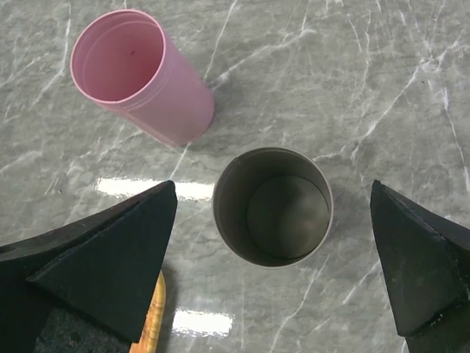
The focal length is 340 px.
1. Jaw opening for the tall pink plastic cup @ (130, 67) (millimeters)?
about 93mm
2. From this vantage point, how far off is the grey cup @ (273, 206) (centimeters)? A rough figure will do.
about 43cm
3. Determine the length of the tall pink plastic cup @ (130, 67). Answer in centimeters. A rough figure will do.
about 18cm
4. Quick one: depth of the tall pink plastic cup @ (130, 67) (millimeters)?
about 431mm
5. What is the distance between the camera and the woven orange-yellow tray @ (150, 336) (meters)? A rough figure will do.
about 0.39m
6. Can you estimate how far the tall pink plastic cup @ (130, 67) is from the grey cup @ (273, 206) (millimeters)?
about 254mm
